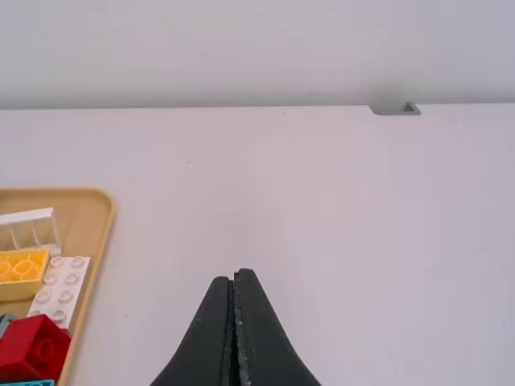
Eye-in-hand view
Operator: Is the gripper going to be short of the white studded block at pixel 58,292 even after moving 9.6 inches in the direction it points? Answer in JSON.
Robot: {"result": false}
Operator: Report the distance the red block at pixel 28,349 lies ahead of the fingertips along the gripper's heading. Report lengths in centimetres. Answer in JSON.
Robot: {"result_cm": 9.2}
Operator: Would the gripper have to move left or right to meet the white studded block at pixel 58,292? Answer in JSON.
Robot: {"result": "left"}
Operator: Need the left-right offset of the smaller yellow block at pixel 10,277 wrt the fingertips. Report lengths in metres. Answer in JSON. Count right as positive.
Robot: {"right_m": -0.162}
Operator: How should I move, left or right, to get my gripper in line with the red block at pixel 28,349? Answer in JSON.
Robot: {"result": "left"}
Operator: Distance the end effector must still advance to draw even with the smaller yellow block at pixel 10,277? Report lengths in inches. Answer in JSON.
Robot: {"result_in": 6.1}
